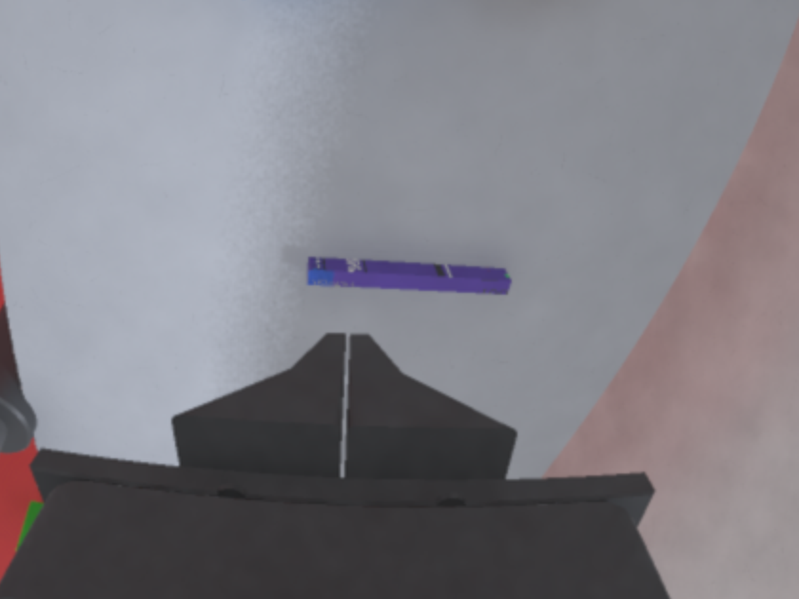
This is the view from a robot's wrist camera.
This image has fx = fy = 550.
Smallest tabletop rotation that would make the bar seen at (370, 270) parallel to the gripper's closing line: 5°
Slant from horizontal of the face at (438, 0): 0°
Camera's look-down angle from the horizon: 52°
